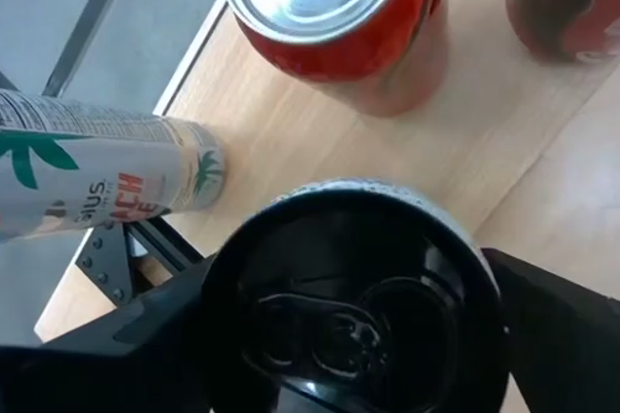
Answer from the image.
Query: Horizontally in the image, which side of the white can at (46, 165) is the gripper on?
Result: right
Query: Someone wants to drag the red can at (583, 10) to the white can at (46, 165). Do they drag it right or left in the picture?
Result: left
Query: Image question: is the white can at (46, 165) up or down from the red can at (583, 10)?
Result: down
